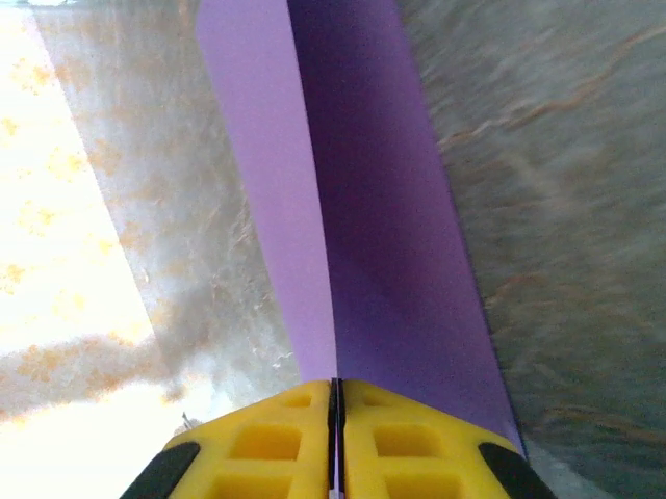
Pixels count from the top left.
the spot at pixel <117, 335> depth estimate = 66.1 centimeters
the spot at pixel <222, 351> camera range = 28.7 centimeters
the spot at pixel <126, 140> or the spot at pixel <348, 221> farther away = the spot at pixel <126, 140>
